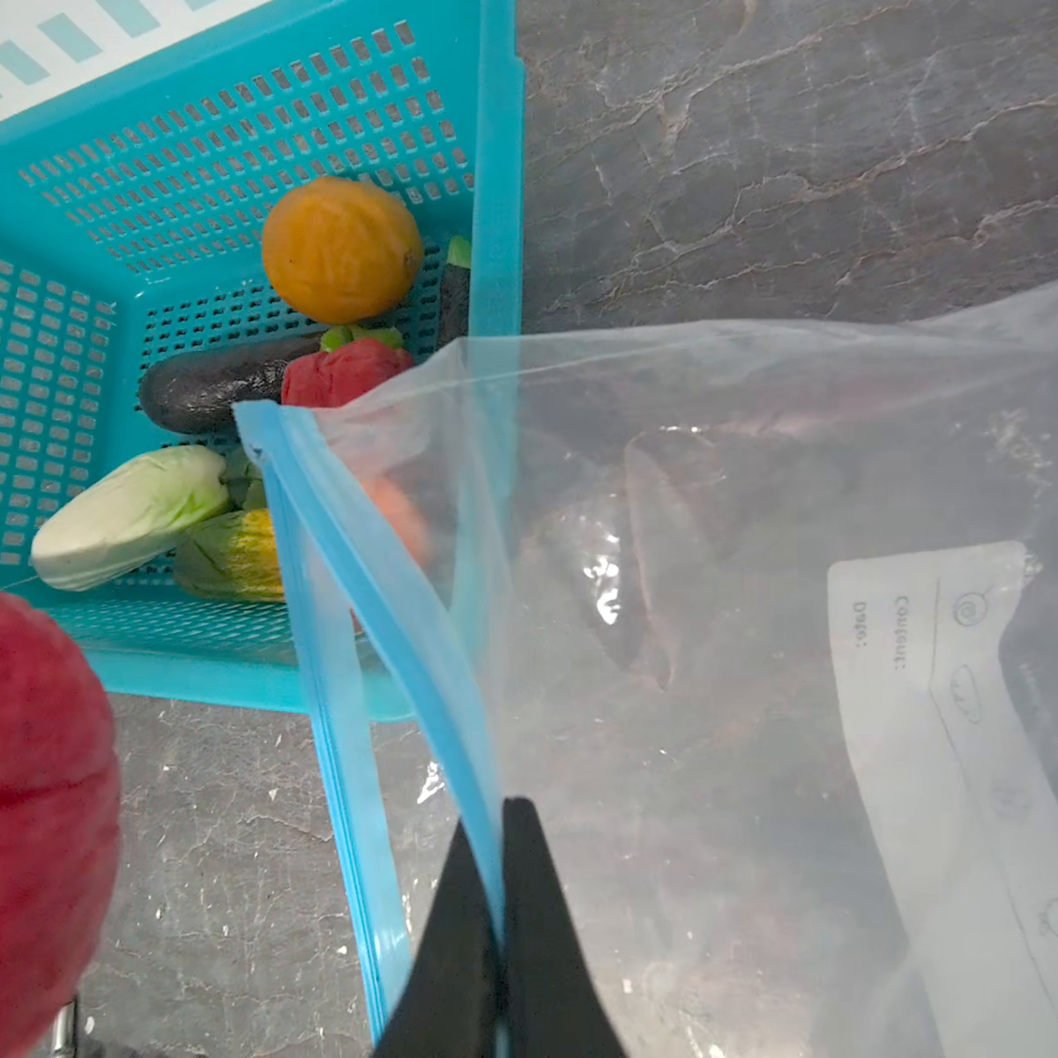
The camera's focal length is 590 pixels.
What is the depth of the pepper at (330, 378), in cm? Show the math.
Real span ~ 5.9 cm
Endpoints: (280, 394), (408, 354)
Span in the image = sqrt((408 - 280)**2 + (394 - 354)**2) = 134 px
Depth = focal length * real span / span in the image = 590 * 5.9 / 134 = 26.0 cm
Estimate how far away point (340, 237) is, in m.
0.275
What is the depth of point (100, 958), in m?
0.330
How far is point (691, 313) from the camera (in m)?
0.269
